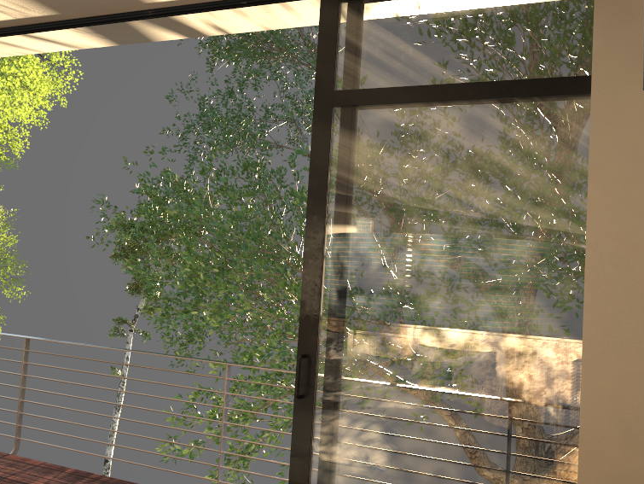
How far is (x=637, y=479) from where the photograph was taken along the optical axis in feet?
7.72

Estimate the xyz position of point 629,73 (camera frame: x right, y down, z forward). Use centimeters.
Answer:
(102, -56, 244)

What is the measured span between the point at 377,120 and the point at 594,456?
142cm

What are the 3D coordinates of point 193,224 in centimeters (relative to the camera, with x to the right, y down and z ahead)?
(-406, -58, 2400)

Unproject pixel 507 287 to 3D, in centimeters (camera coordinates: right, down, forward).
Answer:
(65, 16, 262)

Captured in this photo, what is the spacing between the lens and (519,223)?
2613 mm

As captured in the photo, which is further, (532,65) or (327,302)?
(327,302)

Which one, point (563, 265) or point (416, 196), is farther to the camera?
point (416, 196)

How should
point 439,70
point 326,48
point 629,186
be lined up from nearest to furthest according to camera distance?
point 629,186 < point 439,70 < point 326,48

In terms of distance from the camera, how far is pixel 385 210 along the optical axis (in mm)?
2858

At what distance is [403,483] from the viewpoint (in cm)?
275

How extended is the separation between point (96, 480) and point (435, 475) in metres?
2.67

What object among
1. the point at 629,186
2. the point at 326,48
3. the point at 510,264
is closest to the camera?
the point at 629,186

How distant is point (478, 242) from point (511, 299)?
9.0 inches

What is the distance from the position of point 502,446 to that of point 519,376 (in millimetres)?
249

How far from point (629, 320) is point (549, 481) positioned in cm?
60

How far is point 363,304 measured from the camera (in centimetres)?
287

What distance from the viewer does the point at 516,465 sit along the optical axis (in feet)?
8.42

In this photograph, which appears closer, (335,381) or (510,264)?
(510,264)

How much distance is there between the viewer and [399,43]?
2.88 m

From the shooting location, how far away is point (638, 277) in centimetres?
239

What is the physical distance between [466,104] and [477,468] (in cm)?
129

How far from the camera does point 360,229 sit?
2904 millimetres
